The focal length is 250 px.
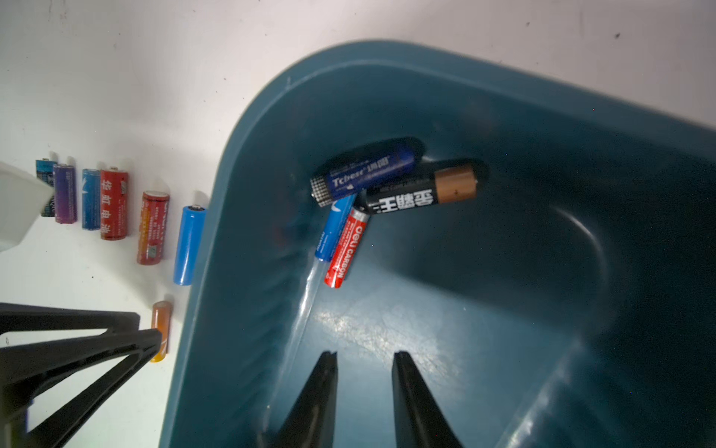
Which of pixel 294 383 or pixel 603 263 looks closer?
pixel 603 263

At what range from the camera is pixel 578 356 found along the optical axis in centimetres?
11.2

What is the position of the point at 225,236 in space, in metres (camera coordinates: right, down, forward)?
(-0.048, 0.005, 0.091)

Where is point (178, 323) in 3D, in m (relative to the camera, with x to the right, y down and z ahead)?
(-0.130, 0.068, 0.182)

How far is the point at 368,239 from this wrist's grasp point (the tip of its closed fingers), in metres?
0.058

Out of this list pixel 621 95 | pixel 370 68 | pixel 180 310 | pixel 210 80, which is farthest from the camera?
pixel 180 310

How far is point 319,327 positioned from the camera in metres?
0.150

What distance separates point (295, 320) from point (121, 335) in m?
0.104

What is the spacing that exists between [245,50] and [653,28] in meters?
0.182

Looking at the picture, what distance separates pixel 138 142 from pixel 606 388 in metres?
0.282

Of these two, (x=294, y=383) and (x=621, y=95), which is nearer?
(x=621, y=95)

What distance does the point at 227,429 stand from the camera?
141mm

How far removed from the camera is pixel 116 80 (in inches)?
6.61

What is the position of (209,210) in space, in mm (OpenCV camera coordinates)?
(-51, -4, 86)

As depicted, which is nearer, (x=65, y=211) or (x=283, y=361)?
(x=283, y=361)

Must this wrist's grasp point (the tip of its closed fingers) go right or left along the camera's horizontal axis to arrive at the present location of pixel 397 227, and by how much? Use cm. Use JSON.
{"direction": "right", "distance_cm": 2.0}

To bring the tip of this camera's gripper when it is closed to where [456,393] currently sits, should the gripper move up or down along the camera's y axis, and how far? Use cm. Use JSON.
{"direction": "down", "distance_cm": 3.2}

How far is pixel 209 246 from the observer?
0.088 metres

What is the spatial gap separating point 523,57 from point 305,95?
96mm

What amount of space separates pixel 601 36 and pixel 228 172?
150 millimetres

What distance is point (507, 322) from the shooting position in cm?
12.0

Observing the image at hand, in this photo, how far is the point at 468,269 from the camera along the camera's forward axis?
0.122 meters

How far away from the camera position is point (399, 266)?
131 mm

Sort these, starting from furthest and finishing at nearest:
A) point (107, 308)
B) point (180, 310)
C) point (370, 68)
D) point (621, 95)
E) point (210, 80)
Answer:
point (107, 308), point (180, 310), point (210, 80), point (621, 95), point (370, 68)

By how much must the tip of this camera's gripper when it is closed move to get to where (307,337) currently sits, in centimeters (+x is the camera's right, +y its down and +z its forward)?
(-3.1, 1.4, 5.7)

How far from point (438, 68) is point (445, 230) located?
0.252ft

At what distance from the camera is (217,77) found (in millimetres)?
147
